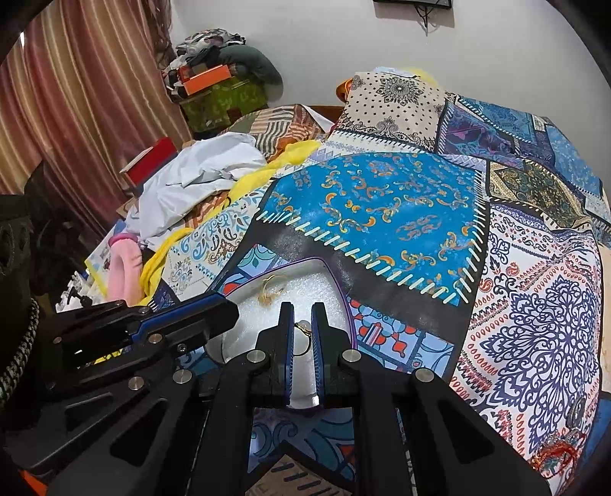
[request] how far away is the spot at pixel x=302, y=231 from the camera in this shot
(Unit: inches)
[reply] ~8.2 in
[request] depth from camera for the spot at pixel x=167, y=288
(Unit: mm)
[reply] ~274 mm
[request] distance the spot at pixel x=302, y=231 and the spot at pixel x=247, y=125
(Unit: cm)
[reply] ~90.5 cm
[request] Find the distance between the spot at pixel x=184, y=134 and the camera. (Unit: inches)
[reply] ~54.7 in
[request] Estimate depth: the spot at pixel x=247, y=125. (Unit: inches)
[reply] ~35.6 in
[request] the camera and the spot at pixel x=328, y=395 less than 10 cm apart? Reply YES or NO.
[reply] YES
